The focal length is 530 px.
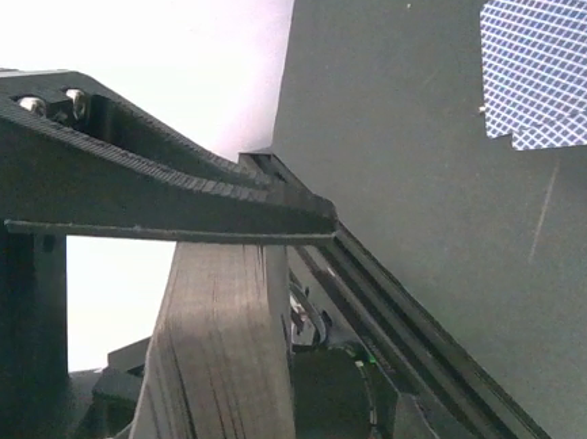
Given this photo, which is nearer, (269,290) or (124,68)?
(269,290)

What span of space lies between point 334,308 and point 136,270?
30.6 cm

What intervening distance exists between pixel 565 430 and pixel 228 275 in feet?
0.60

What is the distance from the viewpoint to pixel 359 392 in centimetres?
30.6

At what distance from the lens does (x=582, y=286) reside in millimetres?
202

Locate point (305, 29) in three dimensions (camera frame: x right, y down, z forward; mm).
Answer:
(9, -150, 424)

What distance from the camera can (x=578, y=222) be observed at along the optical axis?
0.670ft

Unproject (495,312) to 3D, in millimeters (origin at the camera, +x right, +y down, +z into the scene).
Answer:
(92, 43, 243)

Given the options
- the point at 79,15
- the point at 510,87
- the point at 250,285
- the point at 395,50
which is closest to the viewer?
the point at 250,285

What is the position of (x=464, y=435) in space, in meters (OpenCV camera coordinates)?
(0.024, 0.030, 0.073)

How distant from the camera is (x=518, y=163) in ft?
0.76

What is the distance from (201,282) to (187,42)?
455 mm

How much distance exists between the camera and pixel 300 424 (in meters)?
0.29

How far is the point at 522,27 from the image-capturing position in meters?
0.23

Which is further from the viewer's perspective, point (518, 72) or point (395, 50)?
point (395, 50)

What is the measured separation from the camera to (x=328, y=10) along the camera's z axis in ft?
1.27

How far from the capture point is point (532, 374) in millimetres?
224

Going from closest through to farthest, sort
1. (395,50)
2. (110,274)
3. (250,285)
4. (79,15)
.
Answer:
(250,285), (395,50), (79,15), (110,274)

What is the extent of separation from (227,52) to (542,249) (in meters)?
0.38

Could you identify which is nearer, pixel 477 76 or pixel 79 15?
pixel 477 76

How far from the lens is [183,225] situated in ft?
0.30

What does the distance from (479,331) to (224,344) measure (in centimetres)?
20.1

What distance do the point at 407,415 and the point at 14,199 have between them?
73 millimetres
